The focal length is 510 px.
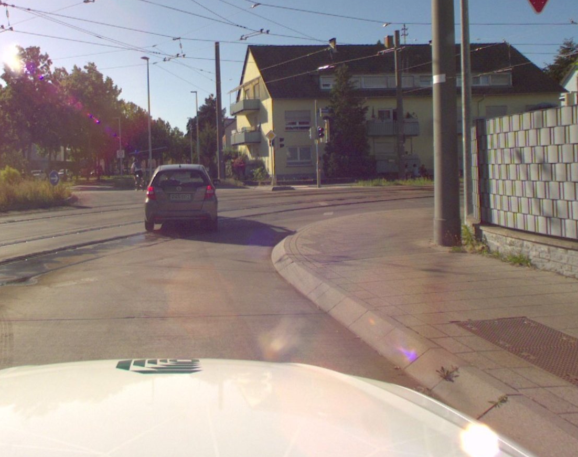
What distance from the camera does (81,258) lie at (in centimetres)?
806

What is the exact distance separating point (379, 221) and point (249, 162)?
32.2m

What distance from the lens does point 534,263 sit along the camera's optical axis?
699cm

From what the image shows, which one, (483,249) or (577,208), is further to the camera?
(483,249)

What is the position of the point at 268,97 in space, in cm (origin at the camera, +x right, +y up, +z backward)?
(-184, 1024, -4067)

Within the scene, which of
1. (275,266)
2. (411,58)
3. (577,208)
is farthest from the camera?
(411,58)

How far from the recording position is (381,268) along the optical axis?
7014 mm

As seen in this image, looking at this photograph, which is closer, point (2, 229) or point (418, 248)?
point (418, 248)

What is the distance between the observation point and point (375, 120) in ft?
137

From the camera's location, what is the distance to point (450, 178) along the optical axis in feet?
27.2

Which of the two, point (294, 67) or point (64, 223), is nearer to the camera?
point (64, 223)

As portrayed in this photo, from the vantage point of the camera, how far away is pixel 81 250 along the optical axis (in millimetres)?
8607

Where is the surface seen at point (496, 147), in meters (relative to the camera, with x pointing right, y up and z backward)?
(2.58, 1.09, -7.60)

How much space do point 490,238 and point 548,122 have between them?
1.73 metres

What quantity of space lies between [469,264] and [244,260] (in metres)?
3.08

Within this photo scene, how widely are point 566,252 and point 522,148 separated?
4.36 feet

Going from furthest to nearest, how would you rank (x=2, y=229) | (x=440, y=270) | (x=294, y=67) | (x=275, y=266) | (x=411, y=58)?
(x=411, y=58) > (x=294, y=67) > (x=2, y=229) > (x=275, y=266) > (x=440, y=270)

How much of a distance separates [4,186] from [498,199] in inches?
617

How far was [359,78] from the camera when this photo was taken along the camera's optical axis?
4251 cm

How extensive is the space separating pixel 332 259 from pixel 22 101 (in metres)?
43.6

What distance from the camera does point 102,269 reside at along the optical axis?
23.9ft

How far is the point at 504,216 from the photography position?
301 inches

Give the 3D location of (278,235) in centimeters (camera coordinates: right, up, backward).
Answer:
(-32, -15, -1113)
